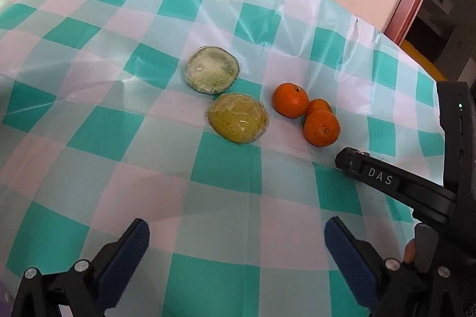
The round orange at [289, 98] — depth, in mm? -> 241 mm
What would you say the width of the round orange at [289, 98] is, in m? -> 0.045 m
